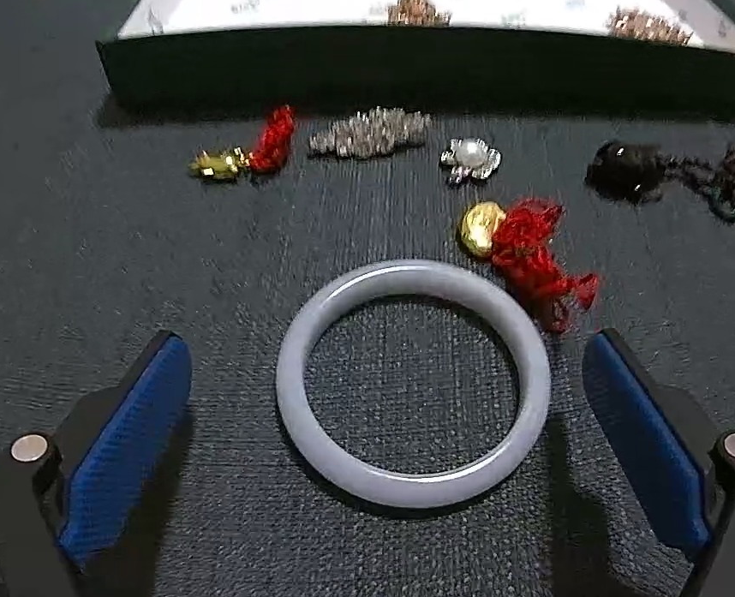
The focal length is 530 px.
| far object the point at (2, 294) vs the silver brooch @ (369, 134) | silver brooch @ (369, 134) |
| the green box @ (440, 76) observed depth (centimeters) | 19.5 |
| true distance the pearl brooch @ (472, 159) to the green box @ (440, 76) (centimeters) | 4.3 |
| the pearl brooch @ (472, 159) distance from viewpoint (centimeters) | 17.9 |
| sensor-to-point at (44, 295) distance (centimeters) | 14.9 |
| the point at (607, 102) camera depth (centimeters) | 20.7 |
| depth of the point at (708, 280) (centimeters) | 15.4 |
